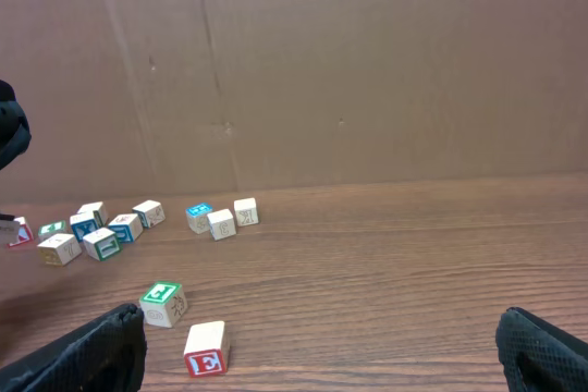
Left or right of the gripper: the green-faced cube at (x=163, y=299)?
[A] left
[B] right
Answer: [A]
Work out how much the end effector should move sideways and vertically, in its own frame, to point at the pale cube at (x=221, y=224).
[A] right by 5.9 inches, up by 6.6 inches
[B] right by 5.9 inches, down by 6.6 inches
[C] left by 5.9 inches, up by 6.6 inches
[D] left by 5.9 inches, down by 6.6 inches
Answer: [D]
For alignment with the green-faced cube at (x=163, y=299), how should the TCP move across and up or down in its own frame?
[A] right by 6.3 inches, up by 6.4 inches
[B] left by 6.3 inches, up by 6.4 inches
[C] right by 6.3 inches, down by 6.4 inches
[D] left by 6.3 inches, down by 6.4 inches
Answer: [D]
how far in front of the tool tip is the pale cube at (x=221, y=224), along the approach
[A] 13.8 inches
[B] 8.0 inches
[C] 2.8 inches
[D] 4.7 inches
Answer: [A]
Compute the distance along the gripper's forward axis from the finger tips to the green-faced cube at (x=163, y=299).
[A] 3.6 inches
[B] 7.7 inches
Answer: [B]
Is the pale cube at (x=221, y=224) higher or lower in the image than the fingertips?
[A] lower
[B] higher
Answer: [B]
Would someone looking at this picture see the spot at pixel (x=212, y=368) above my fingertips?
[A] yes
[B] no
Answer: [B]
